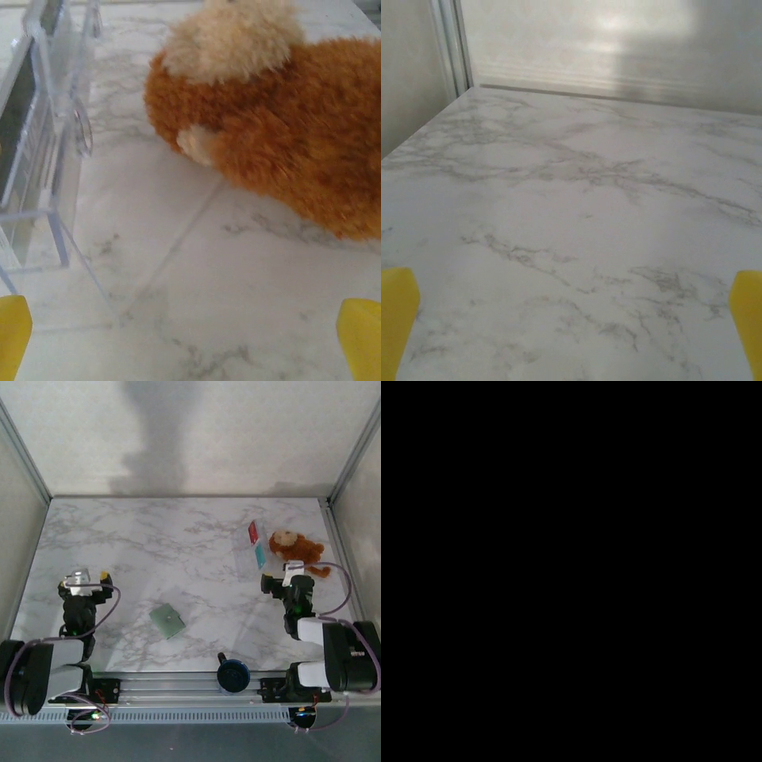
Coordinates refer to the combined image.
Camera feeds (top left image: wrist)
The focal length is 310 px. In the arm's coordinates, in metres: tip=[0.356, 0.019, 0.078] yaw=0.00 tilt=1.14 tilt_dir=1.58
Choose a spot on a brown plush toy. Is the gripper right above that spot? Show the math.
Brown plush toy: pixel (301, 119)
Spot straight below the gripper: (186, 364)
Error right in the picture: about 0.053 m
Error up in the picture: about 0.083 m
Picture right, in the arm's axes = (cos(yaw), sin(yaw)) = (cos(0.00), sin(0.00)) = (1.000, 0.000)
Picture up, in the arm's axes = (-sin(yaw), cos(yaw)) = (0.000, 1.000)
Move = error right * picture right + error up * picture up = 0.053 * (1.000, 0.000) + 0.083 * (0.000, 1.000) = (0.053, 0.083) m
Goal = tip + move = (0.356, 0.019) + (0.053, 0.083) = (0.409, 0.102) m
Distance to move = sqrt(0.053^2 + 0.083^2) = 0.098 m
Lined up (within 0.02 m)? 0.098 >= 0.02, so no
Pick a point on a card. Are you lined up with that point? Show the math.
Card: pixel (7, 135)
Spot straight below the gripper: (186, 364)
Error right in the picture: about -0.058 m
Error up in the picture: about 0.047 m
Picture right, in the arm's axes = (cos(yaw), sin(yaw)) = (cos(0.00), sin(0.00)) = (1.000, 0.000)
Picture up, in the arm's axes = (-sin(yaw), cos(yaw)) = (0.000, 1.000)
Move = error right * picture right + error up * picture up = -0.058 * (1.000, 0.000) + 0.047 * (0.000, 1.000) = (-0.058, 0.047) m
Goal = tip + move = (0.356, 0.019) + (-0.058, 0.047) = (0.298, 0.066) m
Distance to move = sqrt((-0.058)^2 + 0.047^2) = 0.075 m
Lined up (within 0.02 m)? 0.075 >= 0.02, so no
